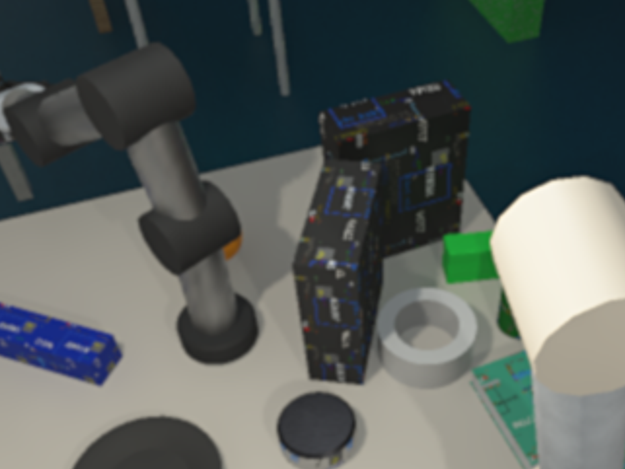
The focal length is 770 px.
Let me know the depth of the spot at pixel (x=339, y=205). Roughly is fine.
Around 82 cm.
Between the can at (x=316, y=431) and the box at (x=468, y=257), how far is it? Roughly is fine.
Around 30 cm.
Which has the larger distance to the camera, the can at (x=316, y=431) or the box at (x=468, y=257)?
The box.
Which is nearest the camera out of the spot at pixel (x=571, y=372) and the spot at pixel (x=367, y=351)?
The spot at pixel (x=571, y=372).
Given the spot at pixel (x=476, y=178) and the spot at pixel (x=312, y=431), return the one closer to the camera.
The spot at pixel (x=312, y=431).
